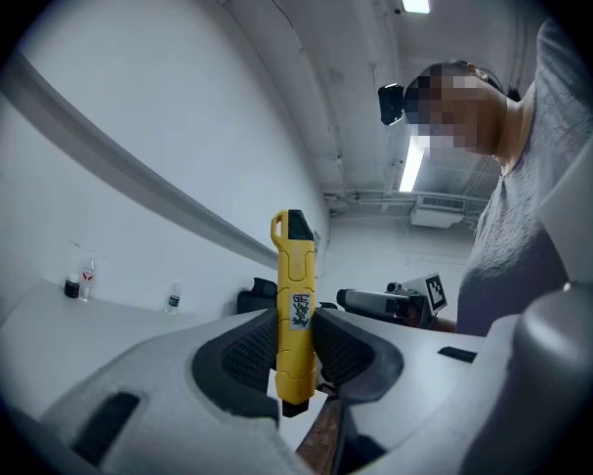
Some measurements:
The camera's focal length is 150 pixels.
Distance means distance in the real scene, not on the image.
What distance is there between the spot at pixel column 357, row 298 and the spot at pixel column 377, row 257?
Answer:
About 3159 mm
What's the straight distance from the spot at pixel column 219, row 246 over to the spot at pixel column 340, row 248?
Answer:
About 2667 mm
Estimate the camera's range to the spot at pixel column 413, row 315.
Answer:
About 173 mm
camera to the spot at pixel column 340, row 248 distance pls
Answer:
About 3231 mm
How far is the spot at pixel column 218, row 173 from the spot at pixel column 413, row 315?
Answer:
About 1126 mm
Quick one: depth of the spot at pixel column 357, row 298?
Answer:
About 193 mm
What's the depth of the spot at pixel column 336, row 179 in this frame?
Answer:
About 2535 mm
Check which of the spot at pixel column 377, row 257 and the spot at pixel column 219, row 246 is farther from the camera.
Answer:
The spot at pixel column 377, row 257
